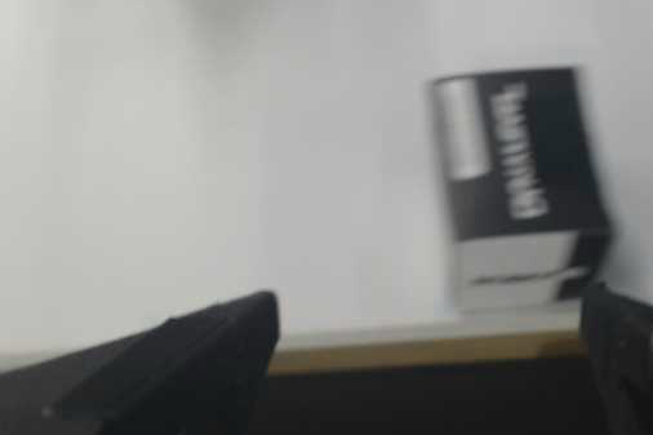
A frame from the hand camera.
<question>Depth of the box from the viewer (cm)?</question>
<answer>24.9</answer>
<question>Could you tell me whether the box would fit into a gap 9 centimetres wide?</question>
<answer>yep</answer>
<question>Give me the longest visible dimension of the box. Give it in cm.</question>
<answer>7.9</answer>
